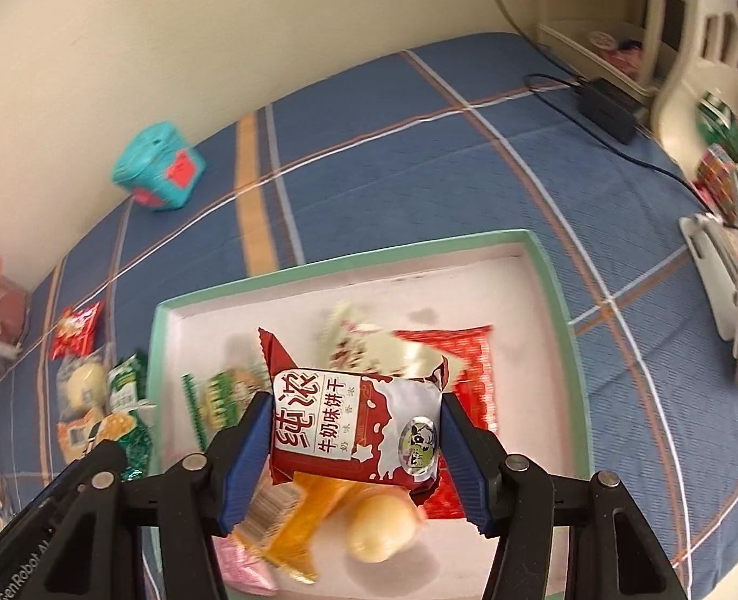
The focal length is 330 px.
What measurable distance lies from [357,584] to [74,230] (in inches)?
26.03

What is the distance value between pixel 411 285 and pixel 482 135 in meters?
0.164

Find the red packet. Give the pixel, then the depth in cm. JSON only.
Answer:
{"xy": [353, 430], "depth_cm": 10.7}

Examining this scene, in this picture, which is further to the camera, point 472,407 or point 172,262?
point 172,262

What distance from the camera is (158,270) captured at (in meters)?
0.293

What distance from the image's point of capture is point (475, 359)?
0.595 feet

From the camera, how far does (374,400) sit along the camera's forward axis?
111 mm

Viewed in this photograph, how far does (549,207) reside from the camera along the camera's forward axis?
22.2cm

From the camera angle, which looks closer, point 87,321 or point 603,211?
point 603,211

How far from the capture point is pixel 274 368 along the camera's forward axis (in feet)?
0.391

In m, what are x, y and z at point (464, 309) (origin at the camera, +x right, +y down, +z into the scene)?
(0.062, 0.006, 0.208)

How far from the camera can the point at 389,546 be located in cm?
13.3

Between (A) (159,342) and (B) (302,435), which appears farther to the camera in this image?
(A) (159,342)

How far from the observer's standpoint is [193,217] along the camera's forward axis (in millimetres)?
308

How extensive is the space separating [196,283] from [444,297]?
0.213m

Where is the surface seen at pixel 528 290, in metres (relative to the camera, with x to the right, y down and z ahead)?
(0.106, -0.007, 0.203)

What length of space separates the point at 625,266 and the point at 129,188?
480mm

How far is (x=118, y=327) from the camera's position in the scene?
0.280 meters
